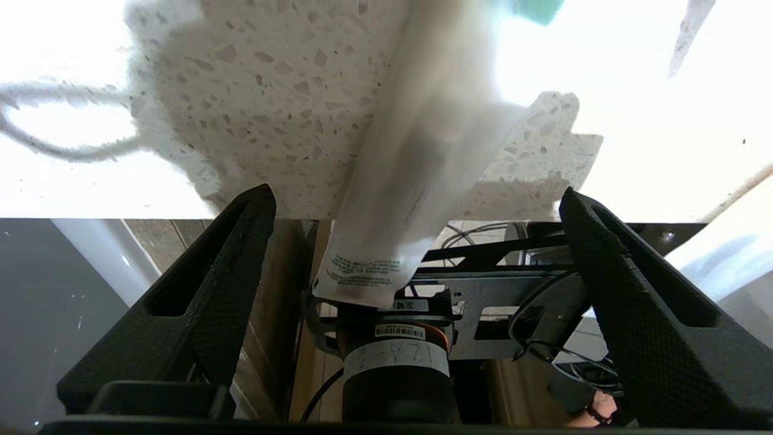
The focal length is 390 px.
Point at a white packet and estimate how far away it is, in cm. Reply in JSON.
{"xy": [444, 121], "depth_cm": 10.7}
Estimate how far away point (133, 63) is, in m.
0.099
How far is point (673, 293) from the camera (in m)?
0.082
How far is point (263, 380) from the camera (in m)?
0.863
